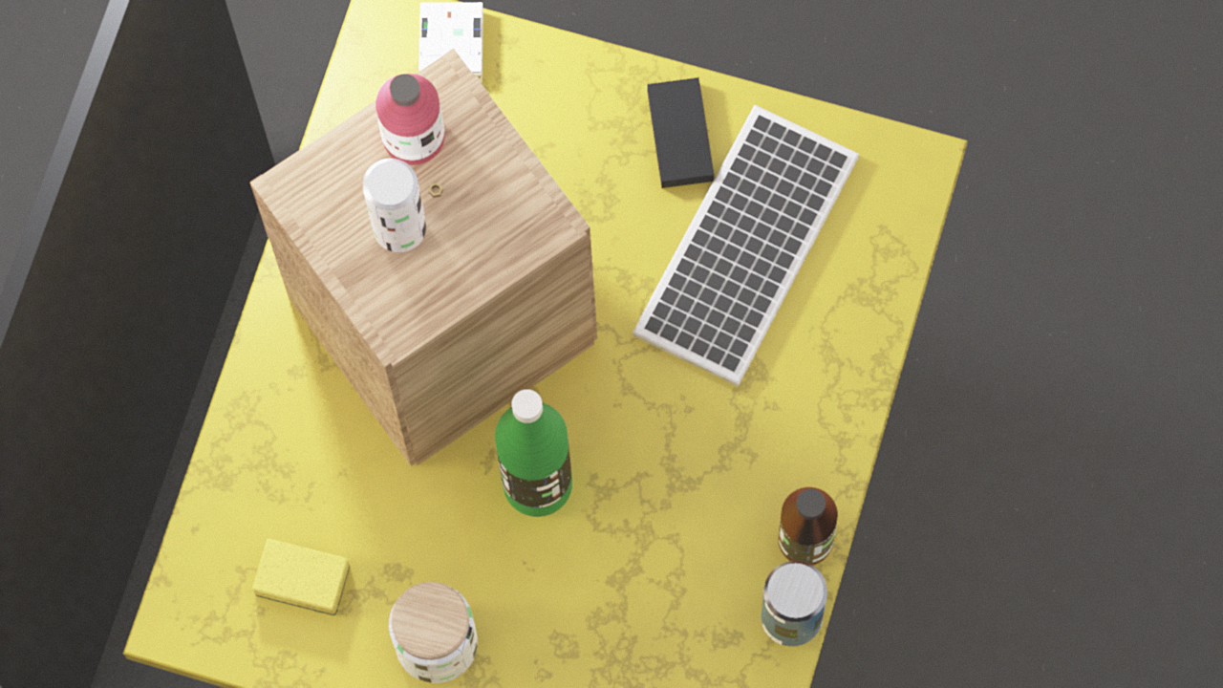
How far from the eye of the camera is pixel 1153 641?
4.574 meters

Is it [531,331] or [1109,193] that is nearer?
[531,331]

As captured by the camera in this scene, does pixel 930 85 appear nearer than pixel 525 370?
No

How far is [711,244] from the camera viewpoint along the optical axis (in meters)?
3.899

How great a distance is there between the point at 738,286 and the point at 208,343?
3.486 feet

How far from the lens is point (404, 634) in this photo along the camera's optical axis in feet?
12.038

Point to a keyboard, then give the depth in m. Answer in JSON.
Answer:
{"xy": [745, 246], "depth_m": 3.901}

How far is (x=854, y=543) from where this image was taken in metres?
4.621

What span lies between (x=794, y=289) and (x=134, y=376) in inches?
35.76

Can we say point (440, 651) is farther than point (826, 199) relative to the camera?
No

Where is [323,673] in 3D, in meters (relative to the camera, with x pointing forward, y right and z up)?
(3.777, -0.309, -0.353)

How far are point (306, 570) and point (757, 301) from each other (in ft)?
1.890

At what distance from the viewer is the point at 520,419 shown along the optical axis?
355.8 cm

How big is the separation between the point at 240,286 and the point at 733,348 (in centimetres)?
108.8

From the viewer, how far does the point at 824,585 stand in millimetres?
3673

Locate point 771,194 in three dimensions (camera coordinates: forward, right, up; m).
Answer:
(3.919, 0.178, 0.166)

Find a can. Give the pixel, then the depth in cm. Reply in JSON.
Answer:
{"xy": [793, 603], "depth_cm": 366.6}

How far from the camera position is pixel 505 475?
12.185 ft

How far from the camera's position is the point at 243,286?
4.742 meters
